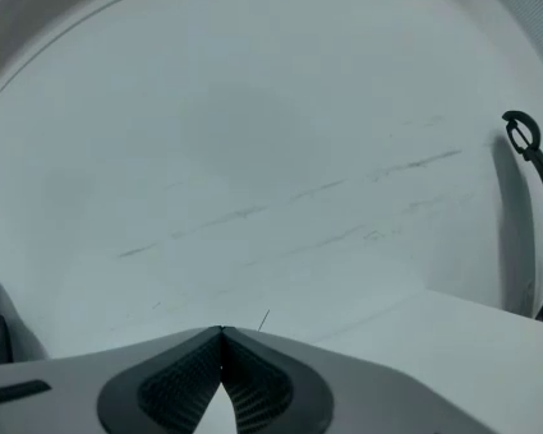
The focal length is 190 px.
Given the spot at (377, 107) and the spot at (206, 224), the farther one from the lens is the spot at (377, 107).
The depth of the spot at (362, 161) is 44.9 cm.
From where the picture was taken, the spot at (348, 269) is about 41.5 cm away.
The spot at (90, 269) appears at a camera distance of 33.5 cm.
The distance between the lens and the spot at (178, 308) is 35.7 cm.
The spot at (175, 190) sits 38.6 cm from the camera.
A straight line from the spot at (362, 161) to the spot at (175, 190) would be 43.2 cm long.
